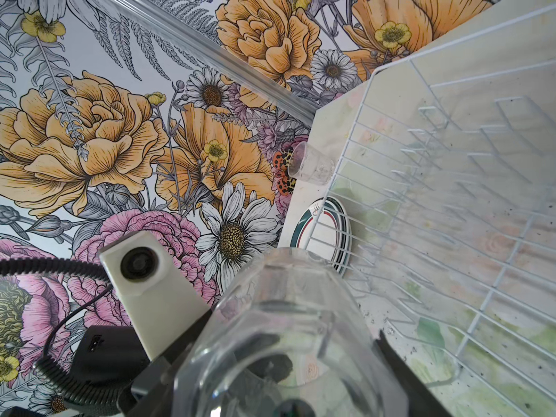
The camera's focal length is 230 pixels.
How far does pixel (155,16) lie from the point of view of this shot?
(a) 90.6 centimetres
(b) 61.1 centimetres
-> b
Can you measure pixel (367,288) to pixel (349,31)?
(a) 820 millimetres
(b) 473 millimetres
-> b
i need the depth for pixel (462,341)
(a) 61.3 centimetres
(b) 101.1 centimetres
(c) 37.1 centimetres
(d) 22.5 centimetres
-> d
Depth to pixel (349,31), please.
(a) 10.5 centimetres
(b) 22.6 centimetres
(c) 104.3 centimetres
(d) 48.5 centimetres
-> d
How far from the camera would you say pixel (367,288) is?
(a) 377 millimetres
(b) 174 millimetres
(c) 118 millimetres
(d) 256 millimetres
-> a
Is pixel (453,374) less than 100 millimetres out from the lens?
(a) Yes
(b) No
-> b
